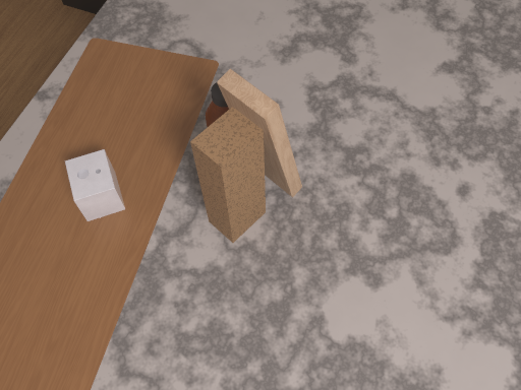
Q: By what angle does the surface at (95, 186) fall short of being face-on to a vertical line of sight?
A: 0 degrees.
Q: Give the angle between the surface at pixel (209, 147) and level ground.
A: 1 degree.
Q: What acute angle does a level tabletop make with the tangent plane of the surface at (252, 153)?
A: 90 degrees.
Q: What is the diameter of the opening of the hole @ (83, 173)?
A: 0.6 in.
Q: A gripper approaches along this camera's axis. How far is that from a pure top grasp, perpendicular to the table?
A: 29 degrees.
